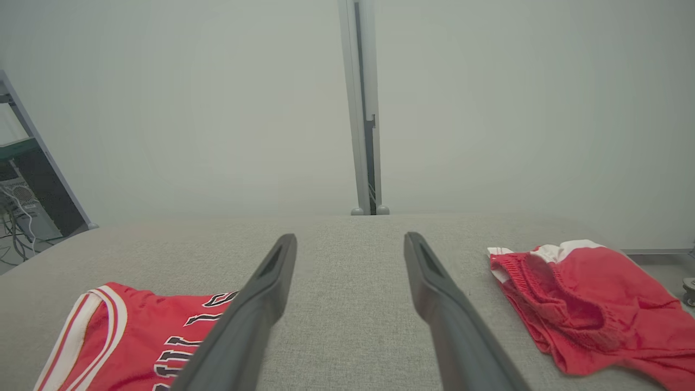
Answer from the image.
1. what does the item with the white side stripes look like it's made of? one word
Fabric
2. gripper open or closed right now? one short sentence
The gripper is open.
3. What is the depth value of point (612, 37)? No need to be exact.
~53 centimetres.
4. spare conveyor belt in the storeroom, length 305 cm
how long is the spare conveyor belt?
305 cm
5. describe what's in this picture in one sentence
Two gripper fingers reach over a grey surface with a red garment on either side, in front of pale panels with a metal post between them.
6. Camera-to-jersey @ (125, 337) range? No need to be exact.
~26 centimetres.
